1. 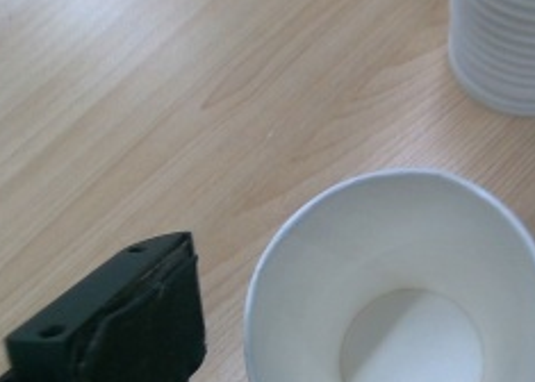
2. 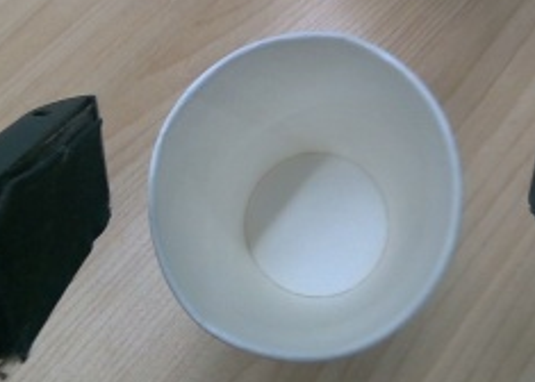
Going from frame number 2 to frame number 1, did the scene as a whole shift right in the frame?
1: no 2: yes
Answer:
2: yes
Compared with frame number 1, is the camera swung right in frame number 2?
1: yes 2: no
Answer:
1: yes
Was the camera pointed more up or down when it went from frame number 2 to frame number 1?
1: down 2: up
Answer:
2: up
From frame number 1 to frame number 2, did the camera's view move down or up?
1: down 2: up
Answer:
1: down
